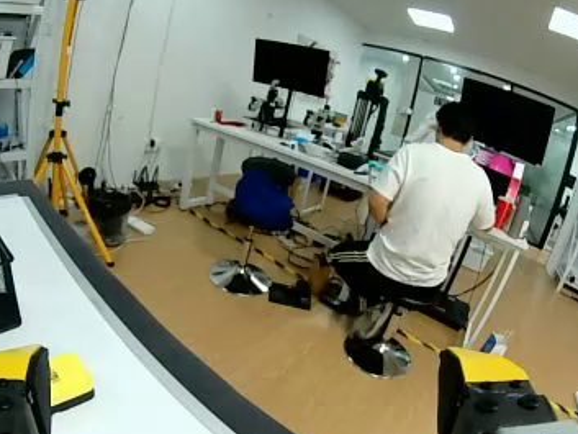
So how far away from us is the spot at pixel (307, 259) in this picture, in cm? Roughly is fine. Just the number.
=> 248
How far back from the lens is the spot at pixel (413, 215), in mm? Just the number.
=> 1329
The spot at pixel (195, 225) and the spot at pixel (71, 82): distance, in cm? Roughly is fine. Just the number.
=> 146
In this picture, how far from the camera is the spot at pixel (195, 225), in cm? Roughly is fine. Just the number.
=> 252
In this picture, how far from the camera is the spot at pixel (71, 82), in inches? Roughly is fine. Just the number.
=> 80
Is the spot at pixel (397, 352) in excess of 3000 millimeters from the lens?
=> no
